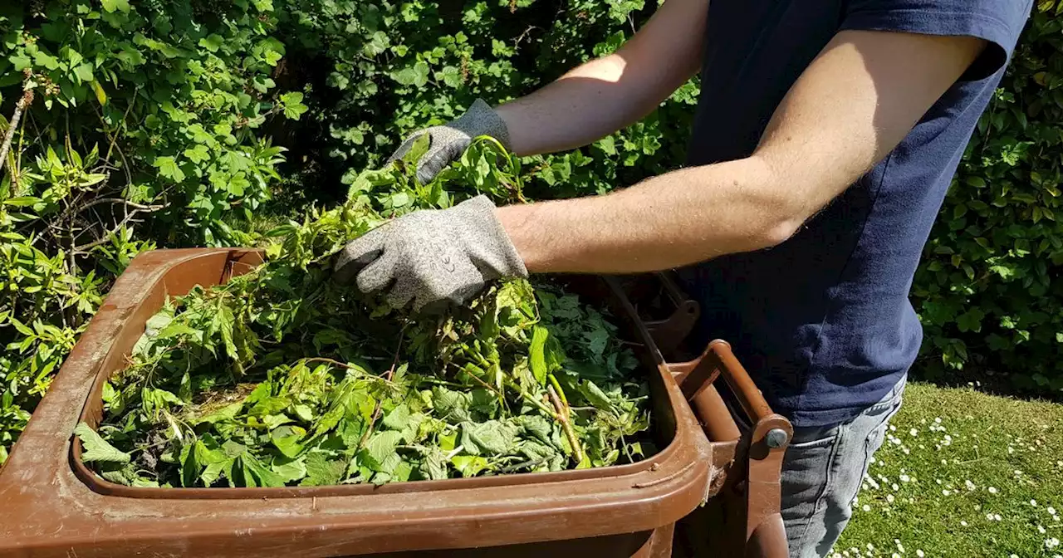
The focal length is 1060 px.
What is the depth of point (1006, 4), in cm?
90.6
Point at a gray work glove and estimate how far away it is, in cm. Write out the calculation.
Pixel: (432, 255)
Opposite edges: (336, 270), (512, 245)
Apparent span = √((512 − 336)² + (270 − 245)²) = 178 px
Physical span ≈ 16.0 cm
Depth = focal length × physical span / apparent span = 1060 × 16.0 / 178 = 95.3 cm
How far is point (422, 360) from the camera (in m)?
1.03
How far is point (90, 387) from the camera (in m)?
0.99
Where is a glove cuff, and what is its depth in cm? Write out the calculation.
Pixel: (493, 237)
Opposite edges: (470, 199), (511, 276)
Apparent span = √((511 − 470)² + (276 − 199)²) = 87 px
Physical span ≈ 8.0 cm
Depth = focal length × physical span / apparent span = 1060 × 8.0 / 87 = 97.5 cm
